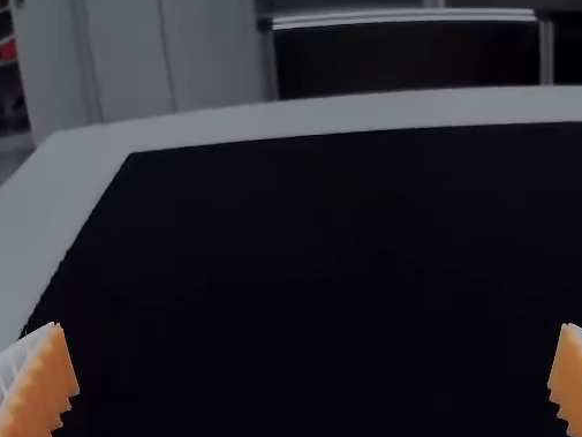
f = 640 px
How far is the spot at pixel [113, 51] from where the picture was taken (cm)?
The spot at pixel [113, 51] sits 337.9 centimetres from the camera.
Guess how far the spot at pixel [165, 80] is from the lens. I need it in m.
Along the camera's viewing axis, the spot at pixel [165, 80] is 3.448 metres out.
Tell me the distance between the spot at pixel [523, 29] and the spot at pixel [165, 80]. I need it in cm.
Taking depth into account, the spot at pixel [523, 29] and the spot at pixel [165, 80] are 231.7 centimetres apart.
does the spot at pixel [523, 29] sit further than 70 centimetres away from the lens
yes
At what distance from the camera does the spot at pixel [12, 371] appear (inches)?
The spot at pixel [12, 371] has a depth from the camera of 3.8 inches.
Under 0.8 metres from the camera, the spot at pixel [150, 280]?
yes
